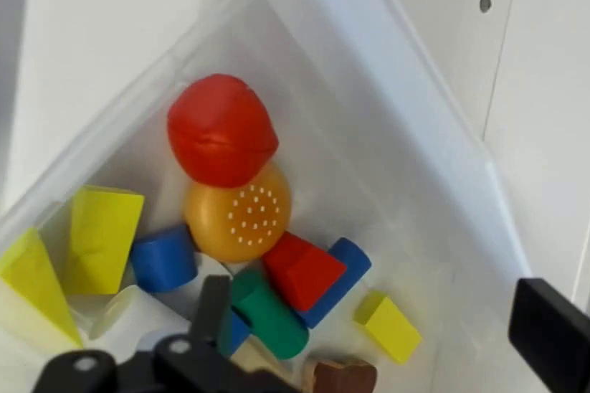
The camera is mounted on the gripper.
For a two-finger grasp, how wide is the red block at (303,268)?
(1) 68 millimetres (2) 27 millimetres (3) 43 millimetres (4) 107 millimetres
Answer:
3
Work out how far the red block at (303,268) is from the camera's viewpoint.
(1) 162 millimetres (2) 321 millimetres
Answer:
2
